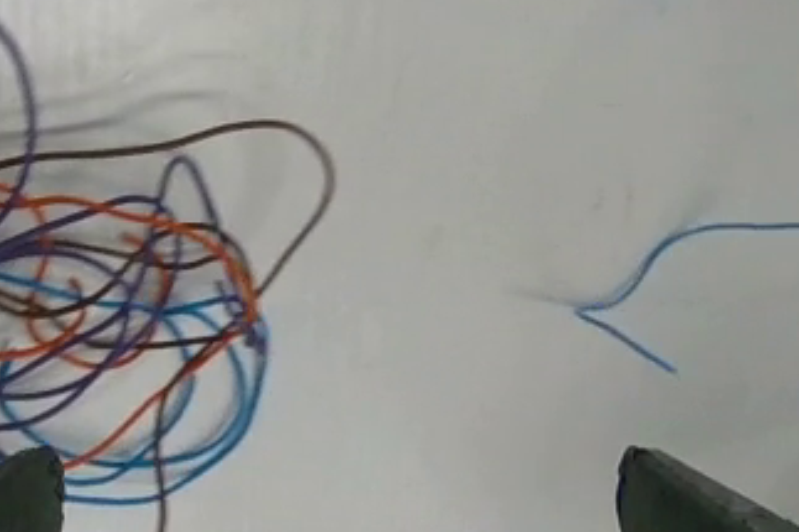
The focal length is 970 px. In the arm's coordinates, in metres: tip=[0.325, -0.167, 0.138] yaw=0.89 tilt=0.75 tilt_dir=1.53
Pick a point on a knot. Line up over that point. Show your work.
Knot: pixel (21, 305)
Going straight down, the gripper lands at: (47, 253)
Gap right in the image ≈ -0.008 m
Gap up in the image ≈ -0.013 m
Image right, in the arm's axes = (cos(yaw), sin(yaw)) = (cos(0.89), sin(0.89)) = (0.629, 0.777)
Image up, in the arm's axes = (-sin(yaw), cos(yaw)) = (-0.777, 0.629)
Move = gap right × image right + gap up × image up = -0.008 × (0.629, 0.777) + (-0.013) × (-0.777, 0.629) = (0.005, -0.014) m
Goal = tip + move = (0.325, -0.167) + (0.005, -0.014) = (0.330, -0.181) m
Length of the move = √(0.005² + (-0.014)²) = 0.015 m
Lined up already (within 0.02 m)? 0.015 < 0.02, so yes
